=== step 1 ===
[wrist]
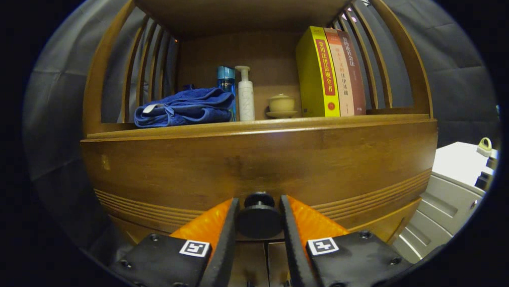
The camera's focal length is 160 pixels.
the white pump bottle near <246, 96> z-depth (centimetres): 45
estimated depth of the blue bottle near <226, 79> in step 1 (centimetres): 42
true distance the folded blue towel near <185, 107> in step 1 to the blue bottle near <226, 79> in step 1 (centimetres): 23
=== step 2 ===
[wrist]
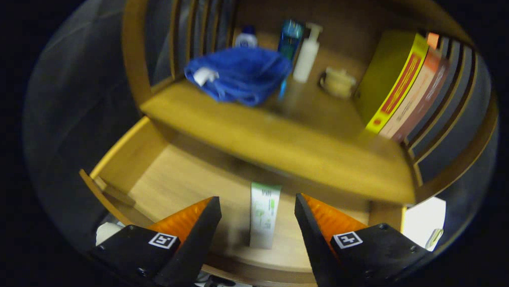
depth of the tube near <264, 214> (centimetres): 24
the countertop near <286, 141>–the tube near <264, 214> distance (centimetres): 14
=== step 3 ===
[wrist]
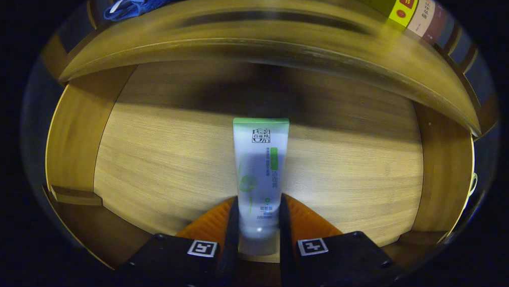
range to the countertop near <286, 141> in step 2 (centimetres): 24
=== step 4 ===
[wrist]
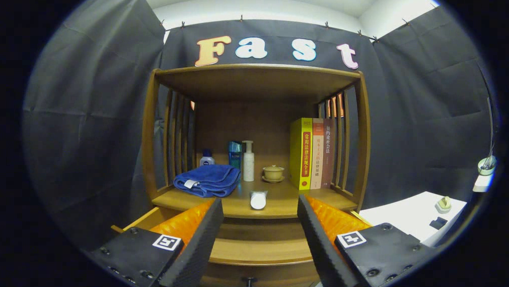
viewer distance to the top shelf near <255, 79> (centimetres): 43
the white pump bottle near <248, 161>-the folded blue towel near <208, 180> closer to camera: folded blue towel
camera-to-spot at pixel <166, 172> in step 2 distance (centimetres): 27
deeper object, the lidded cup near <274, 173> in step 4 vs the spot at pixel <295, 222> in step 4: lidded cup near <274, 173> in step 4
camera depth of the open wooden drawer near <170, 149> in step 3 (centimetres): 15
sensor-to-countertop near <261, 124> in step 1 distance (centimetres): 15
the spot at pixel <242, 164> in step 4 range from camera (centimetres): 68
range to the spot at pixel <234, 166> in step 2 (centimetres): 30
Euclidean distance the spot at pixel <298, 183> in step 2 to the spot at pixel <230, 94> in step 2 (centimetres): 22
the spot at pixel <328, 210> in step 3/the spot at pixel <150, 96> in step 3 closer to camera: spot at pixel <328, 210> in step 3
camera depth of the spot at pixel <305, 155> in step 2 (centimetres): 22
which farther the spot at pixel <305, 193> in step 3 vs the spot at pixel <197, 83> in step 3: spot at pixel <197, 83> in step 3
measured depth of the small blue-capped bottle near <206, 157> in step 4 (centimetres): 68
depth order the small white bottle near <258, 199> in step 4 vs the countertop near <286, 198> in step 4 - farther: countertop
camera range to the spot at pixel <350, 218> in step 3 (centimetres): 12
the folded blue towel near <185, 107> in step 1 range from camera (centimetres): 24
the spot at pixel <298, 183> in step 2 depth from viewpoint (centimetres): 28
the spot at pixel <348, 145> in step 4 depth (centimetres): 44
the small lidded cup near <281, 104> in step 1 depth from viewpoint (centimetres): 42
